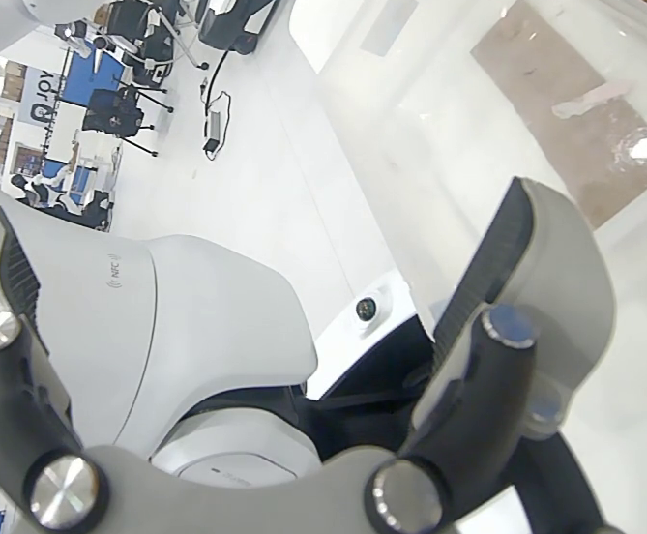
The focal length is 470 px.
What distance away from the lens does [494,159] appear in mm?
394

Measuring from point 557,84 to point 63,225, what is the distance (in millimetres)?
434

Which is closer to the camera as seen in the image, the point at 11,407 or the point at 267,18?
the point at 11,407

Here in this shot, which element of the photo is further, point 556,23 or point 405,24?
point 405,24

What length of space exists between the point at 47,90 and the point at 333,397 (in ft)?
13.840

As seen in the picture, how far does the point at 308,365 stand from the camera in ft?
1.689

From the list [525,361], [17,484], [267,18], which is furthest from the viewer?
[267,18]

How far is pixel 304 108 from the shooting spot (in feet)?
6.765

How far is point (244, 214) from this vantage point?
235.6 cm

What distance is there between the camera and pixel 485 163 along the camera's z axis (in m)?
0.401

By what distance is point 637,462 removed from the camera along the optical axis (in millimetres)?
304

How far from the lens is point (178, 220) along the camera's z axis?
3059mm

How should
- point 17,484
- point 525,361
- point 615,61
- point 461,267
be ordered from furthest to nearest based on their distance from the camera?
point 461,267
point 615,61
point 525,361
point 17,484

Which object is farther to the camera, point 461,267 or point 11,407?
point 461,267

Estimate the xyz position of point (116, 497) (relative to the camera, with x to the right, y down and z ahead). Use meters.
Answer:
(-0.026, 0.030, 0.061)

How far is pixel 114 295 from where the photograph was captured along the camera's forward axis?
392 millimetres

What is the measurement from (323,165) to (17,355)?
186.1cm

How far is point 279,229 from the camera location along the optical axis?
2.073 metres

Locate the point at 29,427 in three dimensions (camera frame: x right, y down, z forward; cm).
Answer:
(-4.4, 2.5, 6.8)

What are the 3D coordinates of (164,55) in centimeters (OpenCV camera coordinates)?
(-126.7, -177.4, 355.0)

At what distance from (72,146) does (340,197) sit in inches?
125.45

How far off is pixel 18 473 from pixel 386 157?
1.398 ft

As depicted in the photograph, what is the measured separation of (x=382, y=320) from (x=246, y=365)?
0.559m
